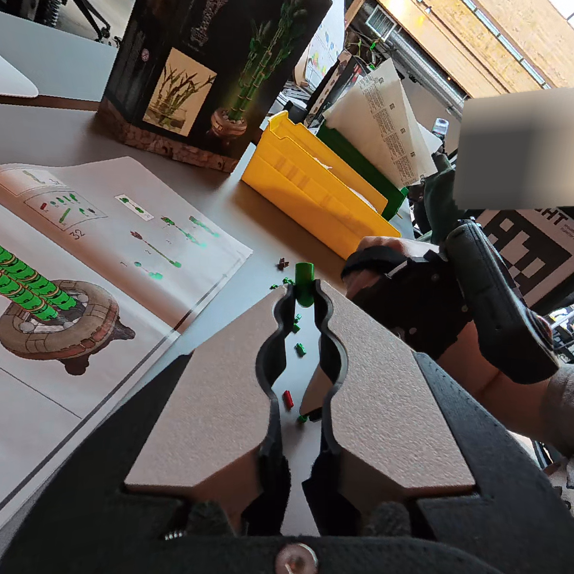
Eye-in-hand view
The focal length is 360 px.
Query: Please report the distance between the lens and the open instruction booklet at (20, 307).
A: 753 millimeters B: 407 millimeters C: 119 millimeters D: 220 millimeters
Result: D
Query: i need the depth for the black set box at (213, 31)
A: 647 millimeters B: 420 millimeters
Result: B
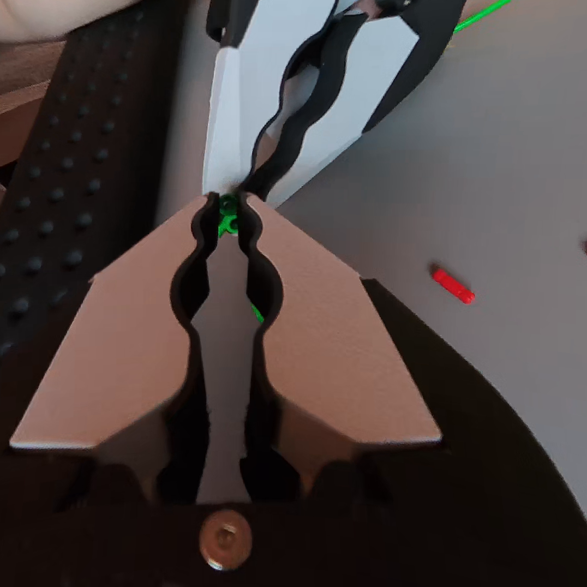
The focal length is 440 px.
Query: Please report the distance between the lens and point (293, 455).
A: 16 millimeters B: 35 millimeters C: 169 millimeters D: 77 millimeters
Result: D
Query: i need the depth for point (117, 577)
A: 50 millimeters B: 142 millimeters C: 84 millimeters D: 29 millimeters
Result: A
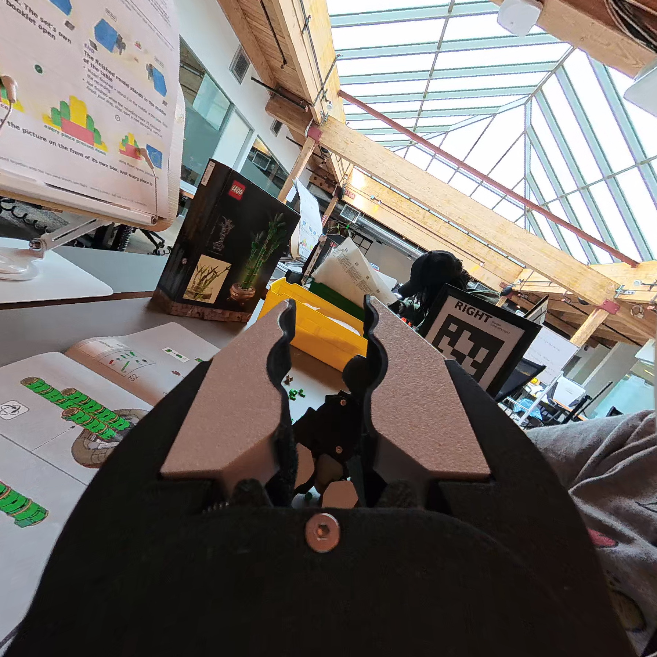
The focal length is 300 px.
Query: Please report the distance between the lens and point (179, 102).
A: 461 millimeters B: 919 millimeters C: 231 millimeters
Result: A
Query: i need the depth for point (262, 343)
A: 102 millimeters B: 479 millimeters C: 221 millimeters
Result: A
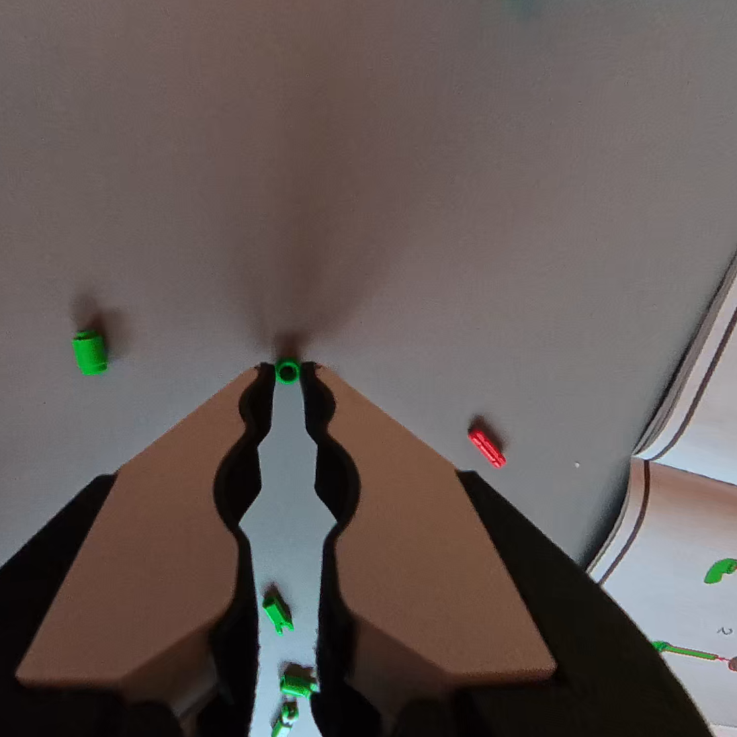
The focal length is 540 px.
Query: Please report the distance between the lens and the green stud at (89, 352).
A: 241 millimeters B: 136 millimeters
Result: B
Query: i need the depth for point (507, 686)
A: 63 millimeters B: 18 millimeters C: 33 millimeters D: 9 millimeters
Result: A
